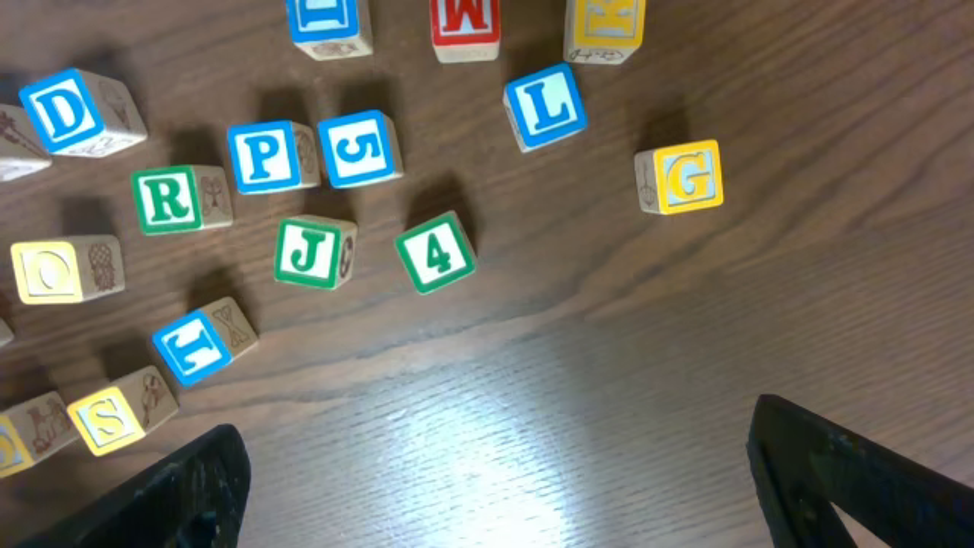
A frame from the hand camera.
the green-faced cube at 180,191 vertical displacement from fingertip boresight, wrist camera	up by 1 cm
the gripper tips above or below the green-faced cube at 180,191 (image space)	below
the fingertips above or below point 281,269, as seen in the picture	below
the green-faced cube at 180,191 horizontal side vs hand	left
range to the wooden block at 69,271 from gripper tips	24 cm
